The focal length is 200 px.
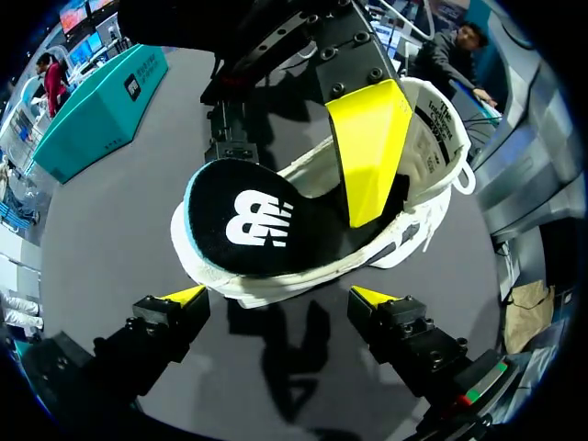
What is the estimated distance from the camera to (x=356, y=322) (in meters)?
0.09

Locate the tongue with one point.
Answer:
(437,125)

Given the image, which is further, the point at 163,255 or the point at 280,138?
the point at 280,138

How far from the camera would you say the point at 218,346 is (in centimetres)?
15.8

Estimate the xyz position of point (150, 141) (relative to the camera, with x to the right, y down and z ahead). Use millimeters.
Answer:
(-241, -138, 256)

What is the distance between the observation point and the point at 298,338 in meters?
0.17

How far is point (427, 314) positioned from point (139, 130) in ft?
1.82

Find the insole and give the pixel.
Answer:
[248, 221]

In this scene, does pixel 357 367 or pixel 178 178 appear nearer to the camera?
pixel 357 367

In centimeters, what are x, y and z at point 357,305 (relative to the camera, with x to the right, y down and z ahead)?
(3.6, 4.5, 9.0)

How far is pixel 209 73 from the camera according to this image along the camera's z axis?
0.34 m

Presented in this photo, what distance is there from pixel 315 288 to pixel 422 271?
0.14 m

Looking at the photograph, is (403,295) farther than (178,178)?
No

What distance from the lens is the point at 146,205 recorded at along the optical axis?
21.2 cm

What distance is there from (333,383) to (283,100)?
0.41m

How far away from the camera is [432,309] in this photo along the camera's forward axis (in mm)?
170

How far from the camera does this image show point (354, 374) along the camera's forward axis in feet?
0.48

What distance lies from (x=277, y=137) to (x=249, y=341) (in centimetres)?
25.4

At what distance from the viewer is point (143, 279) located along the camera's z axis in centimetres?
17.7
